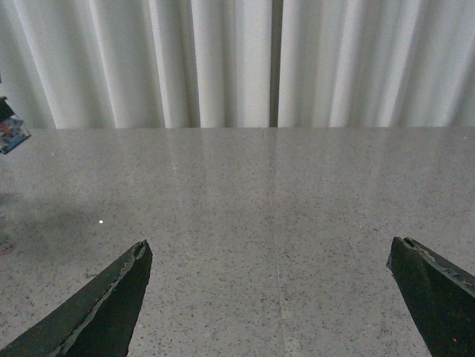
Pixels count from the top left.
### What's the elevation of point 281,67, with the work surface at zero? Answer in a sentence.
Relative to the work surface, the height of point 281,67 is 124 mm.

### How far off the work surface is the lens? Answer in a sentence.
The lens's height over the work surface is 235 mm.

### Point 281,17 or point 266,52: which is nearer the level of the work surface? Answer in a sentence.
The one that's lower is point 266,52.

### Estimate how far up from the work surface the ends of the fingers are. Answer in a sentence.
The tool tip's height over the work surface is 165 mm.

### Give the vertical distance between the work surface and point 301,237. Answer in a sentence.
Relative to the work surface, the height of point 301,237 is 0 mm.

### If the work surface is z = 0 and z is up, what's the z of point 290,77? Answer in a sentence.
Point 290,77 is 105 mm above the work surface.

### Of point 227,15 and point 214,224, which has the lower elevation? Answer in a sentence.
Of point 227,15 and point 214,224, point 214,224 is lower.

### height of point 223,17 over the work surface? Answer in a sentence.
Point 223,17 is 216 mm above the work surface.

